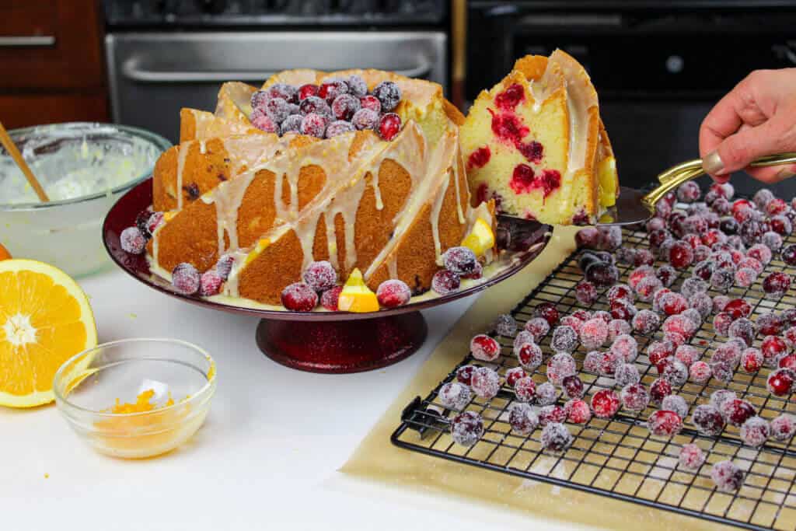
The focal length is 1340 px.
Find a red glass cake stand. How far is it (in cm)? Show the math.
Pixel: (326, 329)
Endpoints: (115, 262), (529, 262)
Size in the image = 529 - 115 = 414 px
Physical size ~ 27.4 cm
Distance = focal length * physical size / size in the image = 1340 * 27.4 / 414 = 88.7 cm
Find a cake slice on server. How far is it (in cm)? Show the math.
Pixel: (540, 144)
Endpoints: (517, 61), (566, 224)
Size in the image = sqrt((566 - 517)**2 + (224 - 61)**2) = 170 px
Physical size ~ 12.1 cm
Distance = focal length * physical size / size in the image = 1340 * 12.1 / 170 = 95.4 cm
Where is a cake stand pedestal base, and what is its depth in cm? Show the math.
Pixel: (341, 341)
Endpoints: (257, 344), (424, 338)
Size in the image = sqrt((424 - 257)**2 + (344 - 338)**2) = 167 px
Physical size ~ 11.1 cm
Distance = focal length * physical size / size in the image = 1340 * 11.1 / 167 = 89.1 cm
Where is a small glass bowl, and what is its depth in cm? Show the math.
Pixel: (127, 385)
Endpoints: (56, 402), (214, 386)
Size in the image = sqrt((214 - 56)**2 + (402 - 386)**2) = 159 px
Physical size ~ 9.9 cm
Distance = focal length * physical size / size in the image = 1340 * 9.9 / 159 = 83.4 cm
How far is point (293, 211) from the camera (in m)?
0.859
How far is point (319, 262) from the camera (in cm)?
84.6
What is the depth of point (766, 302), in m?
0.949
